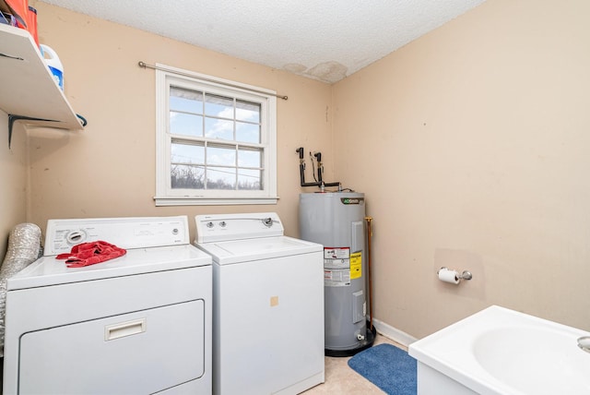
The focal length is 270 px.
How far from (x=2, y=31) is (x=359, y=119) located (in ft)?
7.98

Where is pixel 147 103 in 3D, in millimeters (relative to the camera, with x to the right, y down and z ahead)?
(-1131, -720, 2053)

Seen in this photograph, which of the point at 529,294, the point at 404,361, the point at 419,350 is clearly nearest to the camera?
the point at 419,350

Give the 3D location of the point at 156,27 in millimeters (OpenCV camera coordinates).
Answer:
(-1037, -1271, 1994)

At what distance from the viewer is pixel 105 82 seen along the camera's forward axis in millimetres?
1906

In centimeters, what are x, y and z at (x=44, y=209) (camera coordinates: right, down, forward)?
(-163, 8, 174)

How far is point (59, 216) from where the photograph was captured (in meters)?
1.78

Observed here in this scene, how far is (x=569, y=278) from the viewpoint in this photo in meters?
1.40

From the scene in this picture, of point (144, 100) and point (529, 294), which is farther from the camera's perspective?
point (144, 100)

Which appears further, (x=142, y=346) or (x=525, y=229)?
(x=525, y=229)

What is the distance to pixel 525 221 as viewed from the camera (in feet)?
5.12

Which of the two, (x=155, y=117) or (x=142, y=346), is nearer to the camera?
(x=142, y=346)

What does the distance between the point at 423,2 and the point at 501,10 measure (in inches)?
18.3

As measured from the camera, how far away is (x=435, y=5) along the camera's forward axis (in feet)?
5.79

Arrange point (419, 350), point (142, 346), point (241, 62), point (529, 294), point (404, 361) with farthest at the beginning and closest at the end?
point (241, 62), point (404, 361), point (529, 294), point (142, 346), point (419, 350)

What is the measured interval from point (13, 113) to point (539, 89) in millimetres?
2896

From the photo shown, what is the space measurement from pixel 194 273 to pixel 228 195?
3.44 ft

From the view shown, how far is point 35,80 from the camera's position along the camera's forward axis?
1045 mm

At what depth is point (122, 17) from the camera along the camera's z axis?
1.88 m

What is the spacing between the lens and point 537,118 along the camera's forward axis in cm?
151

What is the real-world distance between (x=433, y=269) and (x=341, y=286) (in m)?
0.72

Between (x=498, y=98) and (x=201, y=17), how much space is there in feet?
6.74

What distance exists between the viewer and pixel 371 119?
2.54m
